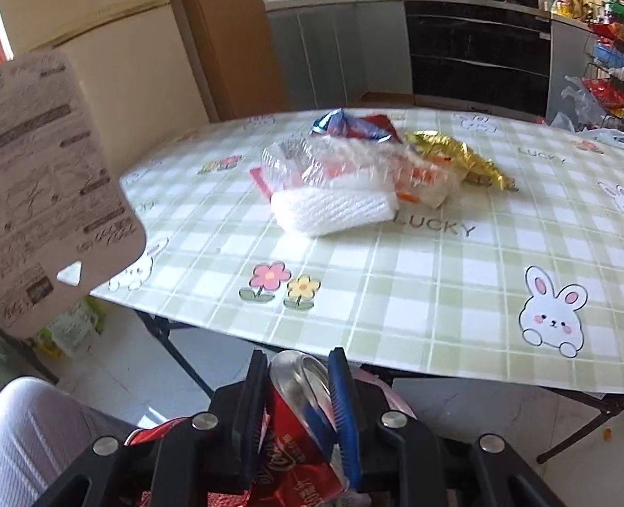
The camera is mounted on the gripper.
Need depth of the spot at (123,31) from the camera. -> 0.58 meters
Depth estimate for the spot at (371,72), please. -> 1.97 meters
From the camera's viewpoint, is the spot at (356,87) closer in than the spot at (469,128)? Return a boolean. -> false
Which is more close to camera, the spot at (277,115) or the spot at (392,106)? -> the spot at (277,115)
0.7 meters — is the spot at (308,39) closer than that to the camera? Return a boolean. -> false
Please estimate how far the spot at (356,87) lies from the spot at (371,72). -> 0.21 meters
